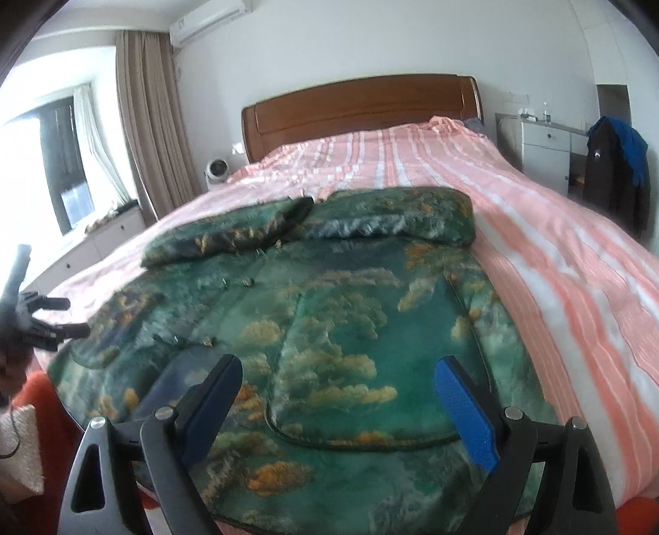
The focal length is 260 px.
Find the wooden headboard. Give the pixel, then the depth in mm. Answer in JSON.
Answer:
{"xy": [358, 106], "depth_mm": 1825}

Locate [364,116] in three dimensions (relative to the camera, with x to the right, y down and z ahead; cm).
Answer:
(26.9, -119.2, 183.6)

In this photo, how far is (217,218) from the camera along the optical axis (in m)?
0.515

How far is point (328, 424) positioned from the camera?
13.4 cm

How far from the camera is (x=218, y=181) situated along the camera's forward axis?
92.44 inches

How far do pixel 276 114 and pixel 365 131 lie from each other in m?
0.832

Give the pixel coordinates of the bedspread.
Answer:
(590, 291)

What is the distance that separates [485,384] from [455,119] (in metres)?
2.124

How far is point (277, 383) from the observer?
6.58 inches

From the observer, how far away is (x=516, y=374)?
0.127 m

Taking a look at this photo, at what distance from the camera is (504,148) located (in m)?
1.569

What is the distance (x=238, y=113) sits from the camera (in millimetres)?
2216

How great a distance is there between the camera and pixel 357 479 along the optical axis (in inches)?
4.02

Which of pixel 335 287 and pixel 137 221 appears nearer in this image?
pixel 335 287

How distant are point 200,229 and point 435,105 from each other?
2015 mm

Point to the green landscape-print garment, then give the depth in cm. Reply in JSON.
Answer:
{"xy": [334, 324], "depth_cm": 20.7}

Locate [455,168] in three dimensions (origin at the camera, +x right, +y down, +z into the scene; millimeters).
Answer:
(454, -368, 844)

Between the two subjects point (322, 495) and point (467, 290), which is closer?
point (322, 495)

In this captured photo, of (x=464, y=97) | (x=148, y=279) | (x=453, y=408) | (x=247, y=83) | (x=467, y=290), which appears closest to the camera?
(x=453, y=408)

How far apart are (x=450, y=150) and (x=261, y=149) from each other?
1.547m
